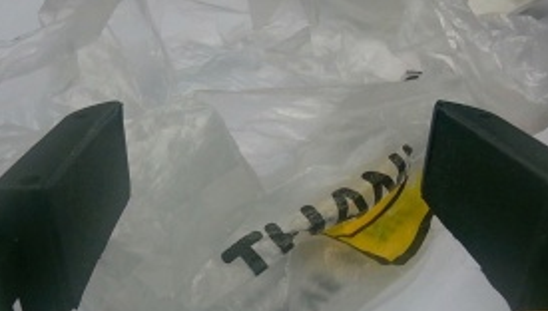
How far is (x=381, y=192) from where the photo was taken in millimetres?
204

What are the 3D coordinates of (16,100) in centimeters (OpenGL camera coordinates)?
(-10.0, 2.1, -16.1)

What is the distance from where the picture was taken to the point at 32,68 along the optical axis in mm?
153

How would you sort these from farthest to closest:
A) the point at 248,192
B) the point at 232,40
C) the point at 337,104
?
the point at 232,40 > the point at 337,104 > the point at 248,192

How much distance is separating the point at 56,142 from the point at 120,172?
2.1 centimetres

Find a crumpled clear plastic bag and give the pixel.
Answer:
(256, 120)

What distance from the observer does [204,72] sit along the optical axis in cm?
32.6

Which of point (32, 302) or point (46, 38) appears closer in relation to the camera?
point (32, 302)

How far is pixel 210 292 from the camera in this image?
171 millimetres

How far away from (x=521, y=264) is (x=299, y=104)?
121 mm

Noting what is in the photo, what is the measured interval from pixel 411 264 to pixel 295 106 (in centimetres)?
11.6

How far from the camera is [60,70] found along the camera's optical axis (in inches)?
6.51

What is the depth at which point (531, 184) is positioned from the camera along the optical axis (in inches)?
3.17

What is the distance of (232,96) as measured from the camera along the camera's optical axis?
0.178 m

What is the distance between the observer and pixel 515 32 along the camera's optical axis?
230 mm

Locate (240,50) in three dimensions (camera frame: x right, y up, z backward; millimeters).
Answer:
(-27, 84, -342)

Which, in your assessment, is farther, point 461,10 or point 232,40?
point 232,40

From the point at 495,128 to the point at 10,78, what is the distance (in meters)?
0.159
